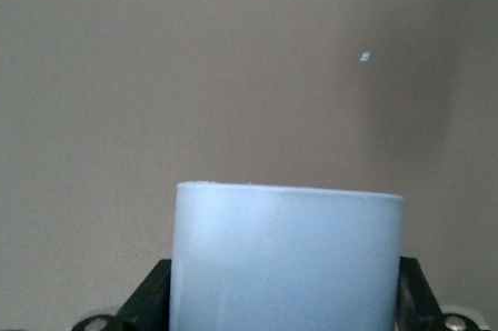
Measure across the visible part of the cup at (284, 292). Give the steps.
True span ≈ 6.7 cm
Edge pixels: (172, 286), (395, 299)
Span in the image = sqrt((395 - 172)^2 + (299 - 286)^2) = 223 px
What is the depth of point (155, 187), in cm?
37.7
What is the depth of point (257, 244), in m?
0.11
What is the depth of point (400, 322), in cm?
13.9
